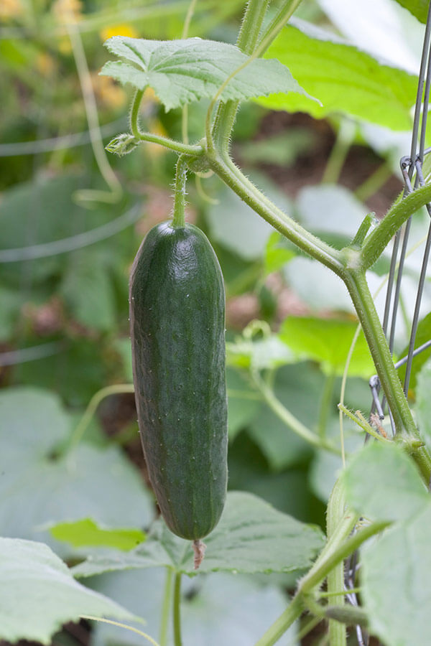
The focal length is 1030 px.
Estimate the physical length of the cucumber stem at (179, 192) from the picture.
A) 0.007 meters B) 0.074 meters C) 0.016 meters D) 0.034 meters

D)

Estimate the physical length of the hanging cucumber at (182, 373) from the picture.
A) 0.478 meters B) 0.295 meters C) 0.774 meters D) 0.182 meters

D)

Estimate the physical length of the leaf at (226, 543) from the picture.
A) 0.150 meters B) 0.259 meters C) 0.448 meters

A)

Estimate the physical length of the lobed leaf at (194, 70) from the picture.
A) 0.294 meters B) 0.092 meters C) 0.136 meters D) 0.200 meters

B)

Which sits closer to the camera, the leaf at (226, 543) or the plant stem at (380, 352), in this frame?
A) the leaf B) the plant stem

B)

With the gripper opened to 0.07 meters, will the hanging cucumber at (182, 373) fit between the fingers?
A) No B) Yes

B)

The plant stem at (380, 352): how wide? [meters]

0.009 meters

